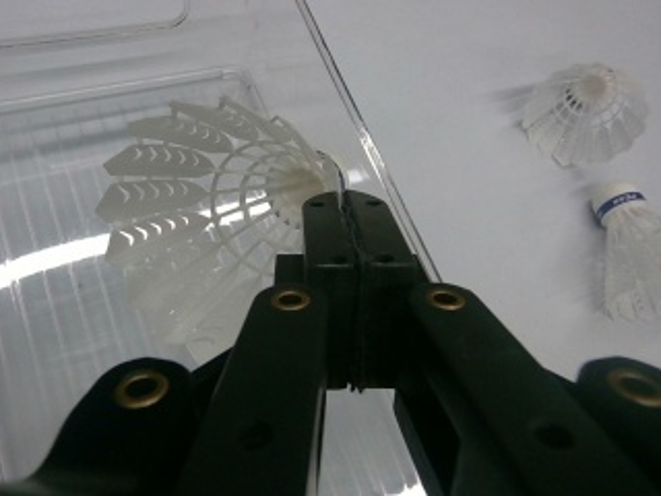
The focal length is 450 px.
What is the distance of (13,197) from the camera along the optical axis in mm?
190

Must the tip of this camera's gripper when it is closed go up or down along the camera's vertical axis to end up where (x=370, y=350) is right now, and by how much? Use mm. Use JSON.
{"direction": "down", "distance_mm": 24}

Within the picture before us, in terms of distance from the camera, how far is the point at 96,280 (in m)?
0.189

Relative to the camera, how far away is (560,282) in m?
0.266

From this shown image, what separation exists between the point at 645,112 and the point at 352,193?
22.8cm

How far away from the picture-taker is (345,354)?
0.088 m

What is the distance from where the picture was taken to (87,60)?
22.4 cm

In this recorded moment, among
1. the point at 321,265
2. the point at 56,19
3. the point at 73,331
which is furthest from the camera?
the point at 56,19

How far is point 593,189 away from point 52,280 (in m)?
0.318

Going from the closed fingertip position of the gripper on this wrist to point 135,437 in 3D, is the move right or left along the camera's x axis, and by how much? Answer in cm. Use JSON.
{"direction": "left", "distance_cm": 2.3}

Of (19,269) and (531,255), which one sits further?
(531,255)

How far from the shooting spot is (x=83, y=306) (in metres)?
0.184

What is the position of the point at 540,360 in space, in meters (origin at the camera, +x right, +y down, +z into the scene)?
(0.111, 0.060, 0.243)

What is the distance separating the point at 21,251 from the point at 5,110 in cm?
7.2

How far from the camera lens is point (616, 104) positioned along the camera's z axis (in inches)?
10.81

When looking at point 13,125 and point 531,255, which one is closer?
point 13,125

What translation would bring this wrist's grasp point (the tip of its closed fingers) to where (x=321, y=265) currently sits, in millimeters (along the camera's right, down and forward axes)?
(-2, 8, -22)

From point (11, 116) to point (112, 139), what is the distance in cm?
4.6

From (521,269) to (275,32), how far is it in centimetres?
20.2

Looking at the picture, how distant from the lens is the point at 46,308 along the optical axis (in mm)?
180

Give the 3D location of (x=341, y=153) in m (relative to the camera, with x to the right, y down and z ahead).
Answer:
(0.006, -0.053, 0.252)

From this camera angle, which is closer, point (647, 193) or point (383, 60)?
point (383, 60)

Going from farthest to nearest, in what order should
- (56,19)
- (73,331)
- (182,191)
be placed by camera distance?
1. (56,19)
2. (73,331)
3. (182,191)

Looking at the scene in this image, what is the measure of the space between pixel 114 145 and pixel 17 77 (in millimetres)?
58

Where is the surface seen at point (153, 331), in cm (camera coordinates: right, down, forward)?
(-7.6, 3.6, 18.9)

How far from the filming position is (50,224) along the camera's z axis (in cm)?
19.2

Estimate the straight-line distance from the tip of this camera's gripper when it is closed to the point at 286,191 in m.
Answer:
0.049
